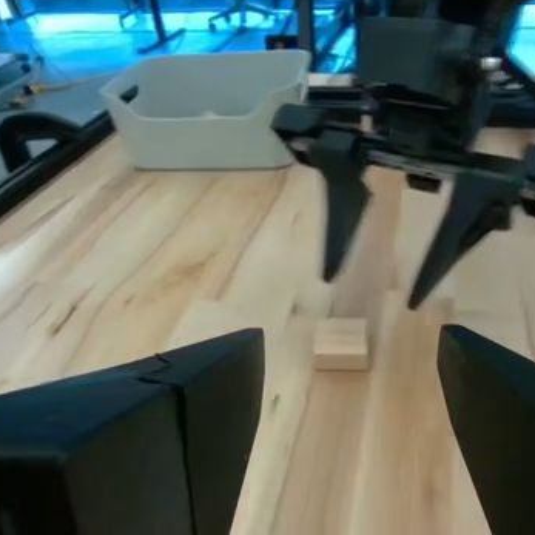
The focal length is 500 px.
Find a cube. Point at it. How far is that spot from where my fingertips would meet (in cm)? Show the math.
Where the fingertips would meet: at (350, 350), depth ~ 11.0 cm
Cube: at (343, 343), depth ~ 28.9 cm
Forward = object depth - fingertip depth = 28.9 - 11.0 = 17.9 cm
Right of the fingertips ~ 1.2 cm
Down from the fingertips ~ 2.7 cm
Total distance = sqrt(forward**2 + right**2 + down**2) = sqrt(17.9**2 + 1.2**2 + 2.7**2) = 18.1 cm
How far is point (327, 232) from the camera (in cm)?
29.5
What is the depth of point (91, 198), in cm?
48.0
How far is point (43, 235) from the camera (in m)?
0.43
